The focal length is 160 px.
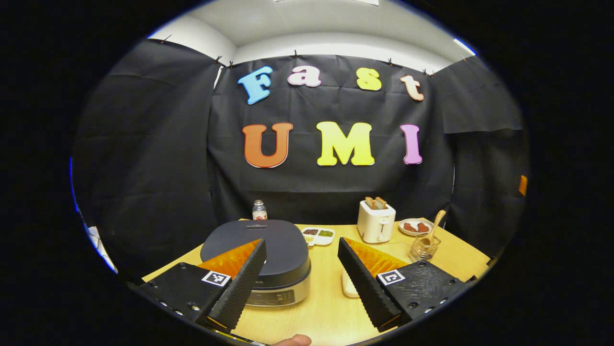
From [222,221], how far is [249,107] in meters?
0.868

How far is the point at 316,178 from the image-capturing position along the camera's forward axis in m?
0.876

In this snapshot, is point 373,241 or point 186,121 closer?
point 373,241

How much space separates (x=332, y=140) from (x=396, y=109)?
0.532 metres

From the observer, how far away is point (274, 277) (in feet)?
0.553

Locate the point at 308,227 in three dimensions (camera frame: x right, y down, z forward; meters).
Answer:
(0.007, 0.299, 0.742)

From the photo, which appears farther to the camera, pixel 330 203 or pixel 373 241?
pixel 330 203

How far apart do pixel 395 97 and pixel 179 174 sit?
1.483m

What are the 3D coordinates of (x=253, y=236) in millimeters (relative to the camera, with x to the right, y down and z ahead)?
(-113, 147, 286)

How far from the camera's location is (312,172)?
875 millimetres

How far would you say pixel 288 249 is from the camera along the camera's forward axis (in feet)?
0.794

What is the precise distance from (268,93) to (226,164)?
58.0 centimetres

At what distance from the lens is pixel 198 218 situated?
2.390ft

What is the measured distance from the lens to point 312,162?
0.874m

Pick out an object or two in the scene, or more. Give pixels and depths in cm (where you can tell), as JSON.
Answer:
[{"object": "wooden spoon", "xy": [434, 225]}, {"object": "chopstick holder", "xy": [422, 249], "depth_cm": 33.4}, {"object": "bench", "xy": [321, 307]}, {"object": "rice cooker", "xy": [284, 251], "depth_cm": 23.5}]

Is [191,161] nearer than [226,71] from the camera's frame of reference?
Yes

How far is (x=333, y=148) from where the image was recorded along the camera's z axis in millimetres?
874

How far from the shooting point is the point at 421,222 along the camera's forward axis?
2.046 ft
